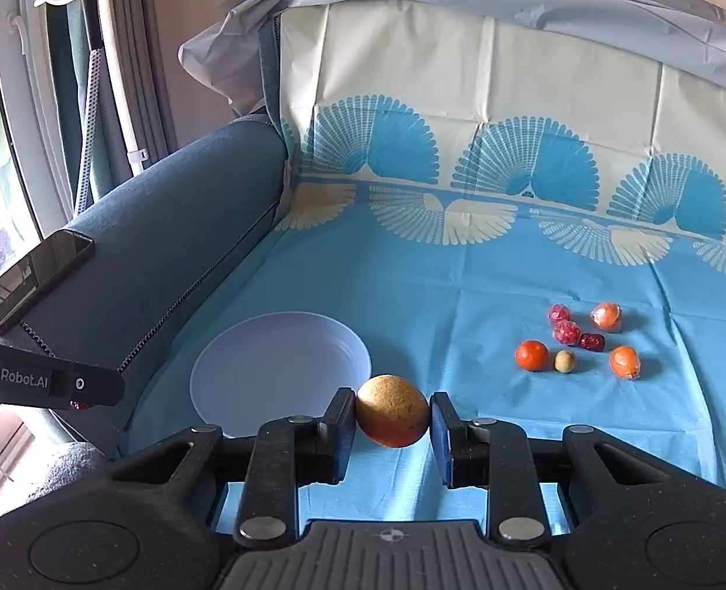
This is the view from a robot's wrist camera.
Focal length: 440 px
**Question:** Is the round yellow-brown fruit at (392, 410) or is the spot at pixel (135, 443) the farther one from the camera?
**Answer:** spot at pixel (135, 443)

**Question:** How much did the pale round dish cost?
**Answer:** I can't tell what the dish cost from a photo.

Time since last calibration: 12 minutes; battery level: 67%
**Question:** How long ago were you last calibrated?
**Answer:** 12 minutes ago

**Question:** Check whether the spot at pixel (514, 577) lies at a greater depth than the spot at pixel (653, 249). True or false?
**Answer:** False

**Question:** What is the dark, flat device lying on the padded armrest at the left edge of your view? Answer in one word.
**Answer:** Phone

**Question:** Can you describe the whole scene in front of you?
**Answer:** I'm looking at a sofa or bed covered with a blue and cream cloth that has a fan-like pattern. A pale round dish sits on the left, and a group of small red, orange and tan round items lies on the right. My black gripper is holding a round yellow-brown item in the foreground.

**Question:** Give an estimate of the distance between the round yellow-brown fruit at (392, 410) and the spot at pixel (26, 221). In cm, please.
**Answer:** 133

